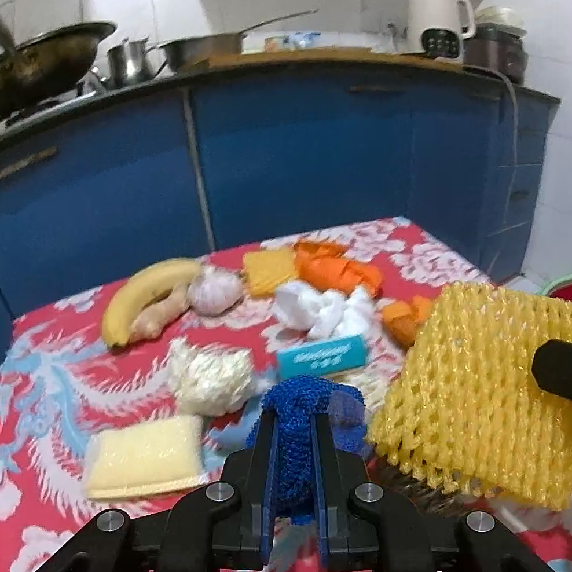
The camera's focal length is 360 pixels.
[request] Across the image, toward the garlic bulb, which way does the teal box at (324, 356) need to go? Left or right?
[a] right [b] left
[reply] [b] left
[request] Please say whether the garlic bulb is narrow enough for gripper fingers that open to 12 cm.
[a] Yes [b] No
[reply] [a] Yes
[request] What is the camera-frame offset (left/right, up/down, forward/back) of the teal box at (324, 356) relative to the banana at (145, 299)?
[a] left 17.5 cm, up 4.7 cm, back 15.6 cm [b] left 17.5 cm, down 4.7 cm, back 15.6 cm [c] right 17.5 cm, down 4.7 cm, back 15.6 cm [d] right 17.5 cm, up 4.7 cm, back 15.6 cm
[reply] [c] right 17.5 cm, down 4.7 cm, back 15.6 cm
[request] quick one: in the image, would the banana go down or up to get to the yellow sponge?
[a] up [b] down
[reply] [b] down
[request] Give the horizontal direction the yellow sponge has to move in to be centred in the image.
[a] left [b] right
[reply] [b] right
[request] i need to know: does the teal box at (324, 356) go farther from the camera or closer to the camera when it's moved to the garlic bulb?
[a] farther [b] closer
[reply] [a] farther
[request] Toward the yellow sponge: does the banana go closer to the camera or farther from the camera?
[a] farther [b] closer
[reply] [b] closer
